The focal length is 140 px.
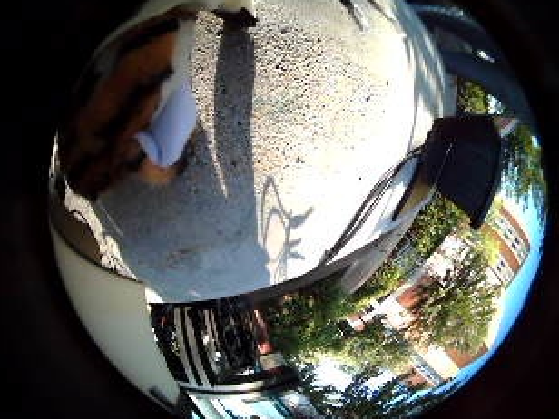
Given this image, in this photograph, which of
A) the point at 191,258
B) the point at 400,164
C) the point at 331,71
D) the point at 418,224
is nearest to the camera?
the point at 331,71

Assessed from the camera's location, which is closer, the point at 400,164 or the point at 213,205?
the point at 213,205

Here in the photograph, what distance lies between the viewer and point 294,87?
62 mm

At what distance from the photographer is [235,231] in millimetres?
114

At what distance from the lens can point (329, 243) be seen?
19.4 cm

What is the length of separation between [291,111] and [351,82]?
5.8 centimetres

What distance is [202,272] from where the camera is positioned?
0.134 m

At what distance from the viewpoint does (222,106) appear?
0.058 metres

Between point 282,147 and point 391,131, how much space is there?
0.136 m

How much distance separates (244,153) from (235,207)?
41 millimetres

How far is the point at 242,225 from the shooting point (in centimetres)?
11.3

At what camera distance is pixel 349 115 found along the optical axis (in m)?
0.083

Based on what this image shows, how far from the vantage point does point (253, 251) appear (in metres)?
0.139

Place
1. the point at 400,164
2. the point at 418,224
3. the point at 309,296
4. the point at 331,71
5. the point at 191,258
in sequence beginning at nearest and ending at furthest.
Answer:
the point at 331,71 → the point at 191,258 → the point at 400,164 → the point at 309,296 → the point at 418,224

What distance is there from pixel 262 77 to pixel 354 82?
74 millimetres

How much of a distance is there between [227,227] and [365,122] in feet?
0.496

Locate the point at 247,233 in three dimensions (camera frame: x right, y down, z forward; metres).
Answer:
(-0.028, 0.021, 0.120)

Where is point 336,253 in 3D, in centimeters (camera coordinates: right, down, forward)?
(8.3, 6.6, 18.9)

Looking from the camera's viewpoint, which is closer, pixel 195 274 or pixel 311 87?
pixel 311 87

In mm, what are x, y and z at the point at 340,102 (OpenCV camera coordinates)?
(44, -78, 75)

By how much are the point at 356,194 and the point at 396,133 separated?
0.315 ft

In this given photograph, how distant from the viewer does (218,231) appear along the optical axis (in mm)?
108
